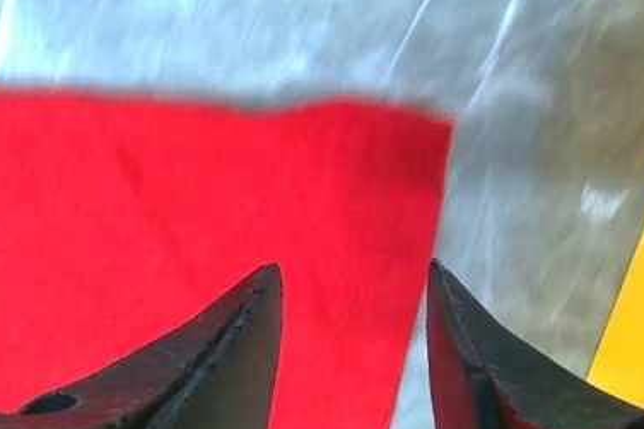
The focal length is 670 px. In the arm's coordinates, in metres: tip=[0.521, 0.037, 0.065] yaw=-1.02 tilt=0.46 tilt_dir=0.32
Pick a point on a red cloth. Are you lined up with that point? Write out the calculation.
Red cloth: pixel (11, 241)
Going straight down, the gripper lands at: (340, 195)
Offset right in the picture ≈ -0.094 m
Offset up in the picture ≈ -0.009 m
Picture right, in the arm's axes = (cos(yaw), sin(yaw)) = (cos(-1.02), sin(-1.02)) = (0.523, -0.852)
Picture up, in the arm's axes = (-sin(yaw), cos(yaw)) = (0.852, 0.523)
Move = offset right × picture right + offset up × picture up = -0.094 × (0.523, -0.852) + (-0.009) × (0.852, 0.523) = (-0.057, 0.075) m
Target = tip + move = (0.521, 0.037) + (-0.057, 0.075) = (0.464, 0.112) m
Distance to move = √((-0.057)² + 0.075²) = 0.094 m
Lined up (within 0.02 m)? 0.094 ≥ 0.02, so no
